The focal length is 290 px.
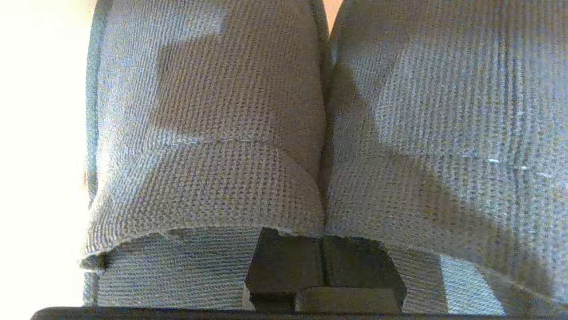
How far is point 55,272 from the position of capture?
254mm

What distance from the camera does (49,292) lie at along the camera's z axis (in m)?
0.255

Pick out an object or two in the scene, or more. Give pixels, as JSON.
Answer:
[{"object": "slippers", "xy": [213, 133]}]
